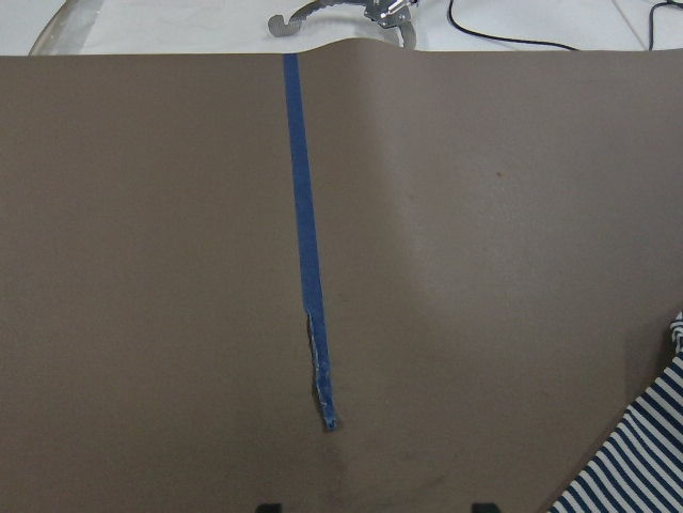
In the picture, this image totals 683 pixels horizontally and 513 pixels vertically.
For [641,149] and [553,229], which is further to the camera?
[641,149]

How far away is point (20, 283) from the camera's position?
0.806 ft

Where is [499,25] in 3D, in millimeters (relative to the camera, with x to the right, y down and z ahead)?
(181, -268, 567)

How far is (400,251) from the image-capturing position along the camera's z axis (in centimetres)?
27.1

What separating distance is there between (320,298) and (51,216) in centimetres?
15.2

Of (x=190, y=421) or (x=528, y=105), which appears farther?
(x=528, y=105)

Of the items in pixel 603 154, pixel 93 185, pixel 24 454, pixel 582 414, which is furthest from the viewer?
pixel 603 154

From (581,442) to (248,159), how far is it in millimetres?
230

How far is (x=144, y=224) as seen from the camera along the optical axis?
26.8 centimetres

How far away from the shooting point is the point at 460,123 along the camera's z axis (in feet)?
1.07

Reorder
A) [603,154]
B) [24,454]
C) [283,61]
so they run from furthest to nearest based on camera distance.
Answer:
[283,61]
[603,154]
[24,454]

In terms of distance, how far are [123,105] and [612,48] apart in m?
0.53

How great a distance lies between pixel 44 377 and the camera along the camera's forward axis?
223 millimetres

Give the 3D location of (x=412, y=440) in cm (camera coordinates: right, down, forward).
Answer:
(3.1, 8.1, 22.1)

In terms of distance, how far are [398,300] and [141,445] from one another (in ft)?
0.45

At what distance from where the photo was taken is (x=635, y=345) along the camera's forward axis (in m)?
0.25

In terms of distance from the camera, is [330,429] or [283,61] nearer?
[330,429]

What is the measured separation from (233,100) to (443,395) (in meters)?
0.22

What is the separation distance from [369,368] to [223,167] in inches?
5.73

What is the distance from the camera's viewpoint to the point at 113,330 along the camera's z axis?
0.776 ft

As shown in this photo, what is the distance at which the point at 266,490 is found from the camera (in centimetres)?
20.6

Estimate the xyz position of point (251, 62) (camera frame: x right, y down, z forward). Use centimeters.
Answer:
(-6.2, -13.5, 34.0)

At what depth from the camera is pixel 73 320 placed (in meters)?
0.24
